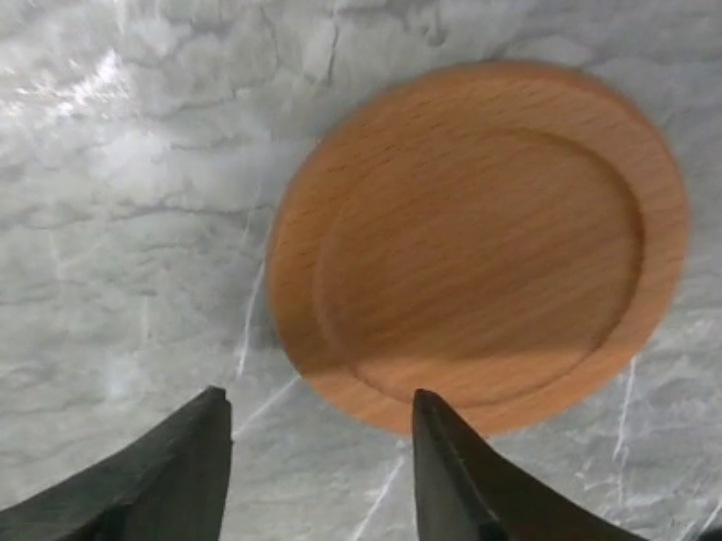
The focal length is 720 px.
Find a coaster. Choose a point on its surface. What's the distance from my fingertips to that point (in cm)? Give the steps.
Where the fingertips would meet: pixel (319, 404), depth ~ 14.9 cm
Coaster: pixel (475, 246), depth ~ 14.8 cm
Ahead = object depth - fingertip depth = 14.8 - 14.9 = -0.1 cm
Right of the fingertips ~ 3.2 cm
Down from the fingertips ~ -3.3 cm
Distance = sqrt(ahead**2 + right**2 + down**2) = sqrt((-0.1)**2 + 3.2**2 + (-3.3)**2) = 4.6 cm
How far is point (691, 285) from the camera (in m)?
0.167
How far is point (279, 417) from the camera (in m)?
0.179
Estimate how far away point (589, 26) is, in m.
0.131
